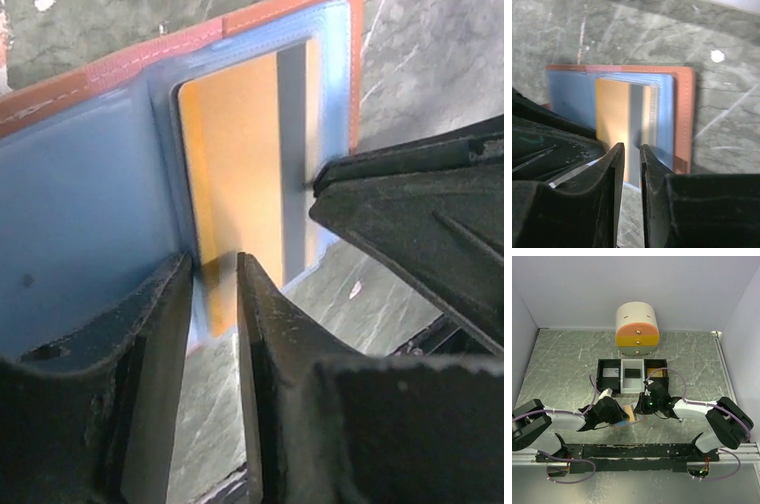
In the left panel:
1. Work out how far the gripper fingertips are from the orange-gold card at pixel x=232, y=153. Reply in plain English.
3.5 centimeters.
